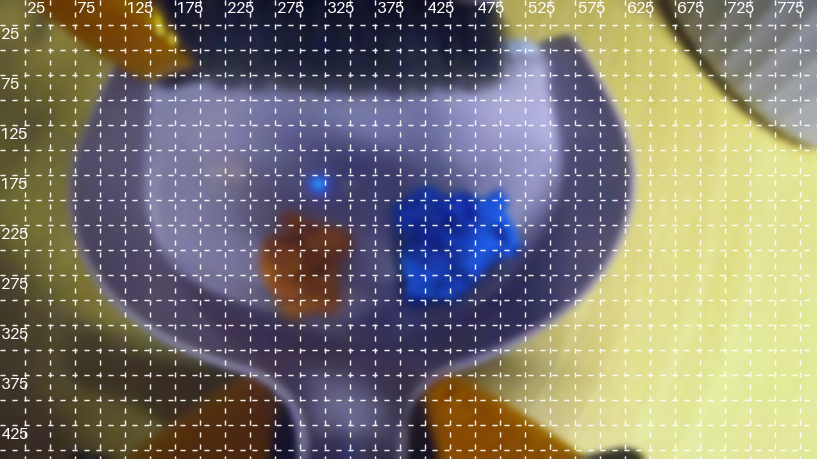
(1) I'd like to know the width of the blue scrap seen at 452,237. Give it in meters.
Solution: 0.042
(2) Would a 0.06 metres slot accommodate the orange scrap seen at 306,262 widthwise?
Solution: yes
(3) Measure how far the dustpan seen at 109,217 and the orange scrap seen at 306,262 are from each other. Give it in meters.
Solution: 0.071
